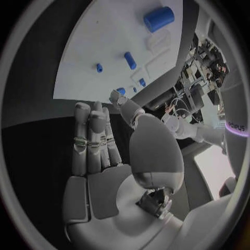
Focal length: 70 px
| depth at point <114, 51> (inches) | 5 |
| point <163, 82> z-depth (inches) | 17 |
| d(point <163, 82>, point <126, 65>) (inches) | 15 |
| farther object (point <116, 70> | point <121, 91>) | point <121, 91> |
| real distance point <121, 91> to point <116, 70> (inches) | 4 |
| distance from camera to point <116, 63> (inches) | 7 |
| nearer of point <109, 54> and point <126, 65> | point <109, 54> |
